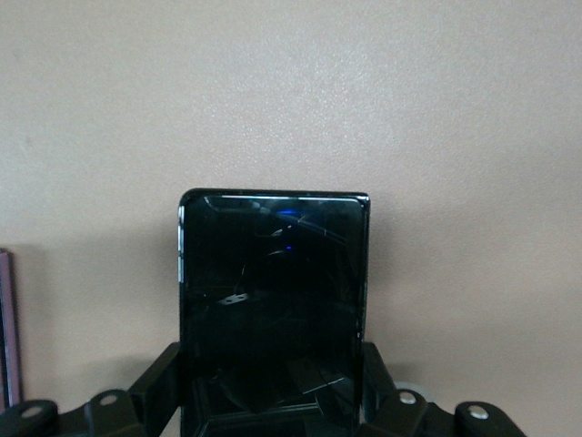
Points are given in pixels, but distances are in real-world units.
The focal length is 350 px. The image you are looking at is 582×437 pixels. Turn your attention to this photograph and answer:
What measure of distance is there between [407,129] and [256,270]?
7.9 cm

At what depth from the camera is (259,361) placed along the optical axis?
132 mm

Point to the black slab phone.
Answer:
(273, 309)

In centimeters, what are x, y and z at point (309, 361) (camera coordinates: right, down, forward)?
(0.6, 5.3, 13.3)

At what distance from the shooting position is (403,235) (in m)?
0.140

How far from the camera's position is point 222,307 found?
0.425 ft

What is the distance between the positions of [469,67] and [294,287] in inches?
4.18

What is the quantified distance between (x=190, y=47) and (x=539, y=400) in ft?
0.658

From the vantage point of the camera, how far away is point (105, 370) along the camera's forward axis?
0.145m

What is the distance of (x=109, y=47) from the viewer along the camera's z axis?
0.131 m

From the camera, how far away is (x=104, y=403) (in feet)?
0.350

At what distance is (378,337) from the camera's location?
0.144 m

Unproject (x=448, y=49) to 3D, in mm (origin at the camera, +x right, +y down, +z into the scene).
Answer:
(59, -65, 132)

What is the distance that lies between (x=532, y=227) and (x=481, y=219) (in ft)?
0.069

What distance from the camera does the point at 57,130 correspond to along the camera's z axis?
0.441 ft
